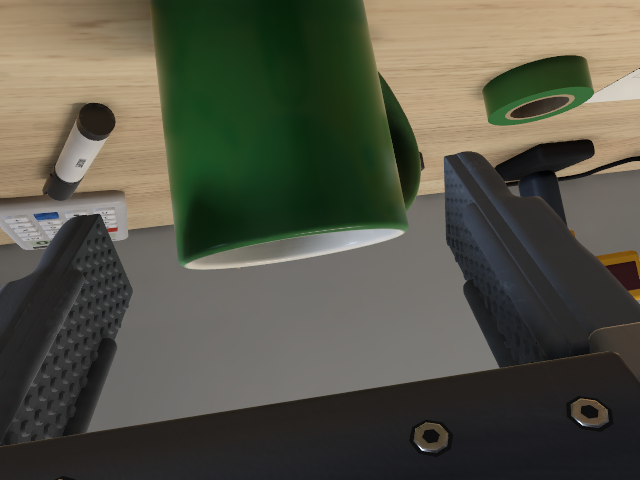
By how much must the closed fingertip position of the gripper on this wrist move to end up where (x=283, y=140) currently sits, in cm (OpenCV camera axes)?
(0.1, -2.4, -0.4)

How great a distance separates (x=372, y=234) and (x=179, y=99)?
0.09m

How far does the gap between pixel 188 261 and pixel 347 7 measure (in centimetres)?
9.5

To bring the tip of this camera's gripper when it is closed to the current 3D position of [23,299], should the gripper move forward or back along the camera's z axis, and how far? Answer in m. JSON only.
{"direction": "back", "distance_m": 0.040}

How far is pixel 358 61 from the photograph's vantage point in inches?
6.56

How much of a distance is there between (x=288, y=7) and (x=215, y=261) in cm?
9.5

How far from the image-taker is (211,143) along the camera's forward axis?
15.4 centimetres

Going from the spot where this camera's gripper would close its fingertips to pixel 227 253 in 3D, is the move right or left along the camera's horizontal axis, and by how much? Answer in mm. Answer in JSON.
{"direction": "left", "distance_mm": 25}

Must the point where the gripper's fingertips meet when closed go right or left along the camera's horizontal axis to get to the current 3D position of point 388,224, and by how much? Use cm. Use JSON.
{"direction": "right", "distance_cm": 3.2}

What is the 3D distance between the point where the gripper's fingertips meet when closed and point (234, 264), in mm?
63

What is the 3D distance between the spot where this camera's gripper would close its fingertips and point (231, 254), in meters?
0.06

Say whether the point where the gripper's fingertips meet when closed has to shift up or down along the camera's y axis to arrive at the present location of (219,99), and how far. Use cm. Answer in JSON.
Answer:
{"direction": "up", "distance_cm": 3.7}

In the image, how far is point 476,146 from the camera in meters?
0.49

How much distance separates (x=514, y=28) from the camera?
0.848 ft

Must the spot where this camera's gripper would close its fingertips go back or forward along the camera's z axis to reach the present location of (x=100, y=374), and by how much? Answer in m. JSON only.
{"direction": "back", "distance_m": 0.027}

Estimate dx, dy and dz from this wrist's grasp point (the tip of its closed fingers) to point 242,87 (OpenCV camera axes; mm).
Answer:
(-11, -40, -1)

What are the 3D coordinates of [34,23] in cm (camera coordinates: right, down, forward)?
(-10.3, -7.8, 19.1)

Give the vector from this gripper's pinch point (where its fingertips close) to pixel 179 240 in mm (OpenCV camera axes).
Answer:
(-33, 4, 14)

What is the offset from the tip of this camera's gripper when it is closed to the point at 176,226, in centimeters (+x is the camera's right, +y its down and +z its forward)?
(-3.4, 0.0, 1.6)

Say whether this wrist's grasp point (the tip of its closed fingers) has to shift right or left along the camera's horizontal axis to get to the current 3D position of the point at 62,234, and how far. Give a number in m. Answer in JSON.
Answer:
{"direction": "left", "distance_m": 0.055}
